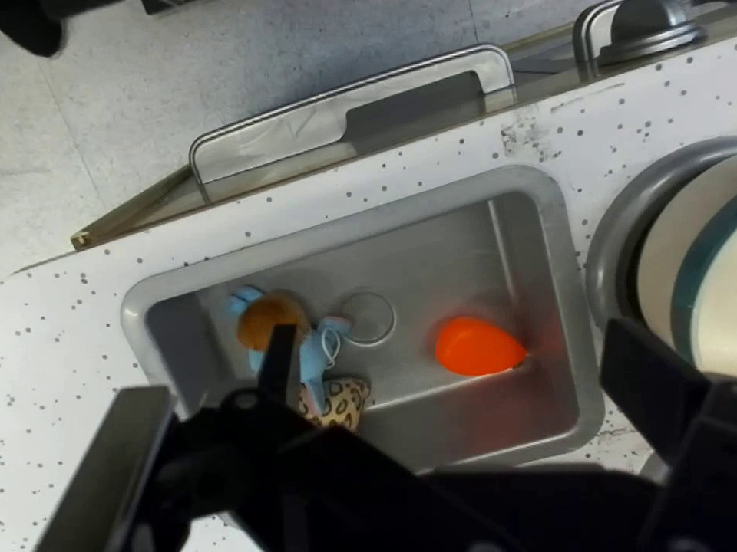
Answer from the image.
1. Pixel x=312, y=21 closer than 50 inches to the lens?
Yes
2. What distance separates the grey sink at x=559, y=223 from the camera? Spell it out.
Twelve inches
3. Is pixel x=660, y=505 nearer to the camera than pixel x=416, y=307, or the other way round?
Pixel x=660, y=505
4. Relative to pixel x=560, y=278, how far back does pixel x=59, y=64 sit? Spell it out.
Twenty-one inches
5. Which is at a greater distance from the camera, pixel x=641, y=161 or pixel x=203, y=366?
Pixel x=203, y=366
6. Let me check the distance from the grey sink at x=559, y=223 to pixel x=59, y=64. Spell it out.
Thirty-three inches
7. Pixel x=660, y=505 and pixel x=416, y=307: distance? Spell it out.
Thirteen inches
